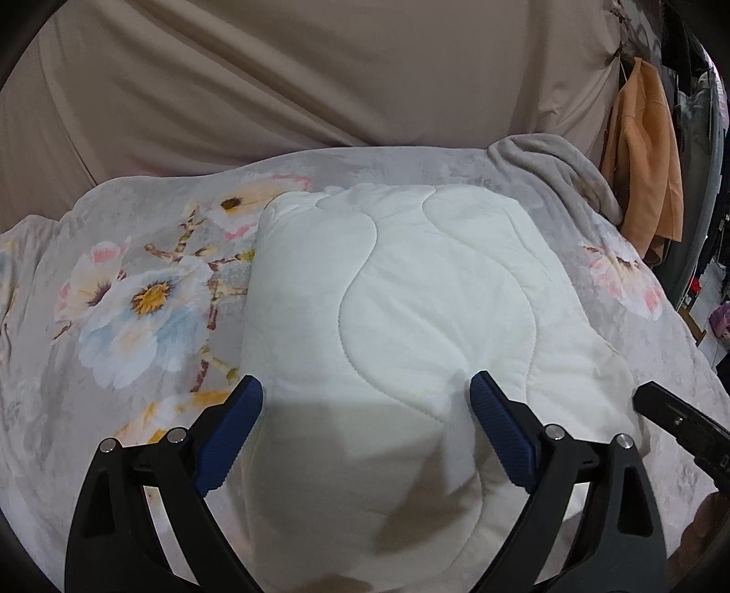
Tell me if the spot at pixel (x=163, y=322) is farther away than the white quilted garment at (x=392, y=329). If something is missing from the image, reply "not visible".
yes
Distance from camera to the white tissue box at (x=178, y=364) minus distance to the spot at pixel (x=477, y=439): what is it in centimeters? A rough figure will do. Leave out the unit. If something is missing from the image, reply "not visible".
not visible
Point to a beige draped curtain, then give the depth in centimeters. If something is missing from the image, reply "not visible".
(x=274, y=82), 36 centimeters
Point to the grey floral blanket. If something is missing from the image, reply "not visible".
(x=137, y=291)
